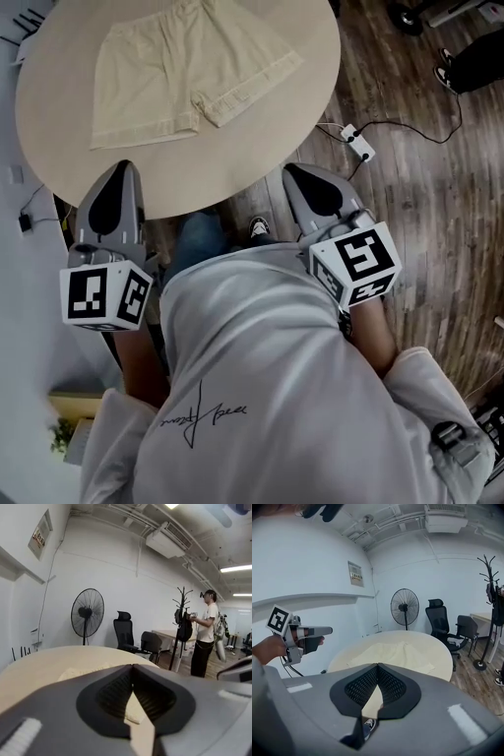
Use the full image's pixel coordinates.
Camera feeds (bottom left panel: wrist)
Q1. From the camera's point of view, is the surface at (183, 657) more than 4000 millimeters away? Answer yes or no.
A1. No

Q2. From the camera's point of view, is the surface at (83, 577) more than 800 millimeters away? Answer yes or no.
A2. Yes

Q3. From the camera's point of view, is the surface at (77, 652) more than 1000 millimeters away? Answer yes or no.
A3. No

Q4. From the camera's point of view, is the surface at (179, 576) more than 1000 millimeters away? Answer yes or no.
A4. Yes

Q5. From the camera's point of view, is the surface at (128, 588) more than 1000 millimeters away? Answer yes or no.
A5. Yes

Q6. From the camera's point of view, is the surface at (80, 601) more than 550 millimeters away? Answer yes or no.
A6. Yes

